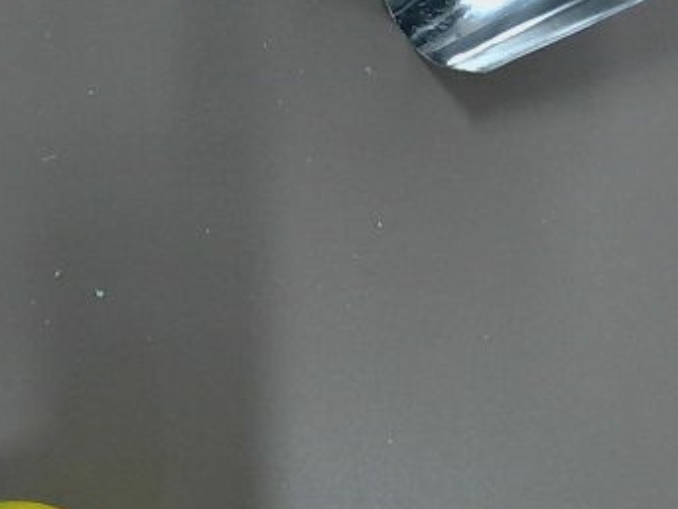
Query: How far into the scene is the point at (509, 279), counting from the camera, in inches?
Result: ~14.6 in
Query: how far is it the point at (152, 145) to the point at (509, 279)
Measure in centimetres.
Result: ~15.5 cm
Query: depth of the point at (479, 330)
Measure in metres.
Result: ~0.371 m
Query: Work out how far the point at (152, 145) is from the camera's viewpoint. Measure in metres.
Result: ~0.371 m
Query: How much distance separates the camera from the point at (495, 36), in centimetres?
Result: ~34.7 cm
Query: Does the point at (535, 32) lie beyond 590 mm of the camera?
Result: no
